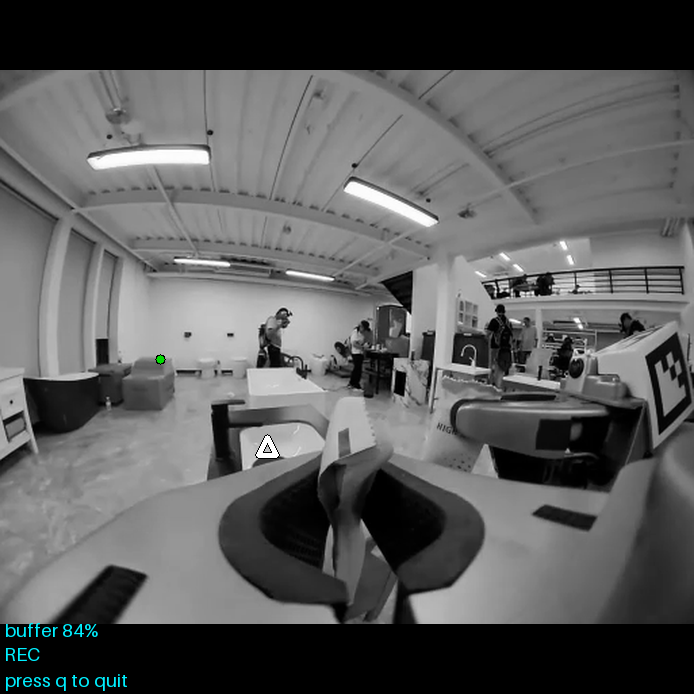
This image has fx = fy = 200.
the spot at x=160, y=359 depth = 2.77 metres.
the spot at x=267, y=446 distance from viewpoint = 0.77 metres.
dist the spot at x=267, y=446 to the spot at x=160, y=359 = 3.49 metres.
